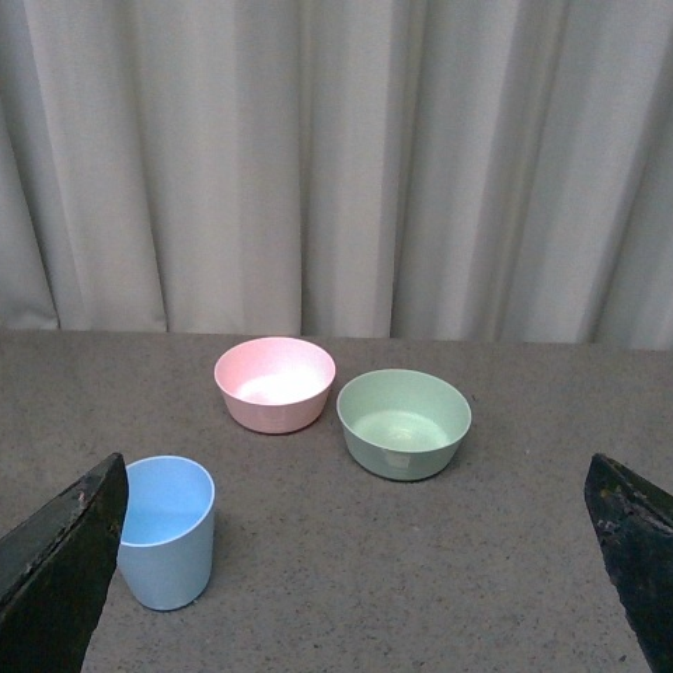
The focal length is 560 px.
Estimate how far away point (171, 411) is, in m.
0.572
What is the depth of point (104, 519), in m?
0.088
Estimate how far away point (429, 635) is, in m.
0.365
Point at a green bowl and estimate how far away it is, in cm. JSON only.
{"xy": [405, 419], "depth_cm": 54.9}
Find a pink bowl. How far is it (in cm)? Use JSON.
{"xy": [275, 379], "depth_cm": 61.0}
